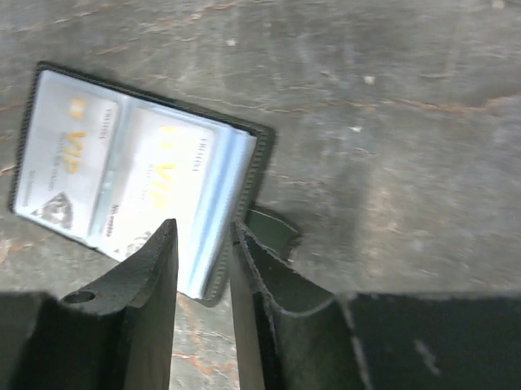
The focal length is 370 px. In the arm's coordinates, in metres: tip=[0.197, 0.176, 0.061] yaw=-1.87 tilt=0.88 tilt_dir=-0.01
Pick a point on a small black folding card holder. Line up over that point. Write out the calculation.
Small black folding card holder: at (276, 232)
Where the gripper would land: (236, 210)
Offset right in the picture: about 0.020 m
Offset up in the picture: about -0.012 m
Picture right, in the arm's axes = (cos(yaw), sin(yaw)) = (cos(-1.87), sin(-1.87)) = (-0.295, -0.956)
Picture up, in the arm's axes = (-sin(yaw), cos(yaw)) = (0.956, -0.295)
Move = offset right * picture right + offset up * picture up = 0.020 * (-0.295, -0.956) + (-0.012) * (0.956, -0.295) = (-0.017, -0.016) m
New position = tip + move = (0.197, 0.176) + (-0.017, -0.016) = (0.180, 0.160) m
Length of the move = sqrt((-0.017)^2 + (-0.016)^2) = 0.023 m
Already lined up (within 0.02 m)? 0.023 >= 0.02, so no
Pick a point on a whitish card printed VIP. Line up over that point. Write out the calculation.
Whitish card printed VIP: at (73, 116)
Where the gripper would land: (236, 210)
Offset right in the picture: about -0.100 m
Offset up in the picture: about 0.054 m
Picture right, in the arm's axes = (cos(yaw), sin(yaw)) = (cos(-1.87), sin(-1.87)) = (-0.295, -0.956)
Picture up, in the arm's axes = (-sin(yaw), cos(yaw)) = (0.956, -0.295)
Move = offset right * picture right + offset up * picture up = -0.100 * (-0.295, -0.956) + 0.054 * (0.956, -0.295) = (0.081, 0.080) m
New position = tip + move = (0.197, 0.176) + (0.081, 0.080) = (0.278, 0.256) m
Length of the move = sqrt(0.081^2 + 0.080^2) = 0.114 m
Already lined up (within 0.02 m)? 0.114 >= 0.02, so no
